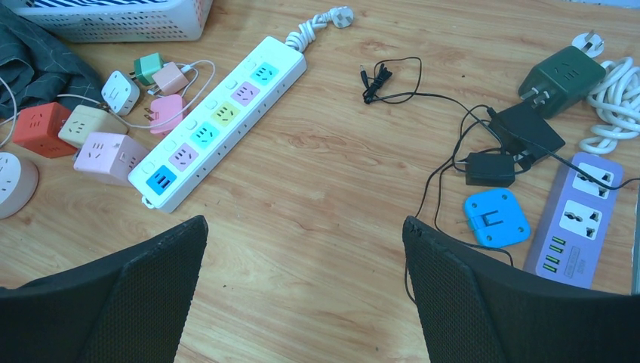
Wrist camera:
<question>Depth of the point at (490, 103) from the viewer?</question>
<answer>0.441 metres</answer>
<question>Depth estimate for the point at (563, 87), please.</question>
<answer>0.374 metres</answer>
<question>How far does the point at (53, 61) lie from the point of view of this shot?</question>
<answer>0.555 metres</answer>
